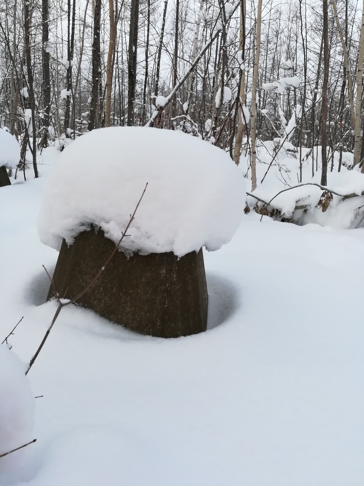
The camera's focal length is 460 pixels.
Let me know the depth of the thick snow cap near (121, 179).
The camera is 171.9 centimeters from the thick snow cap near (121, 179).
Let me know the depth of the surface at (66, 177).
The camera is 179.8 centimeters from the surface at (66, 177).
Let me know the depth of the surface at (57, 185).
The camera is 183.0 centimeters from the surface at (57, 185).
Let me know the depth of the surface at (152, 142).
The camera is 176.4 centimeters from the surface at (152, 142).
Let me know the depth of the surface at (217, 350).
The camera is 163.5 centimeters from the surface at (217, 350).
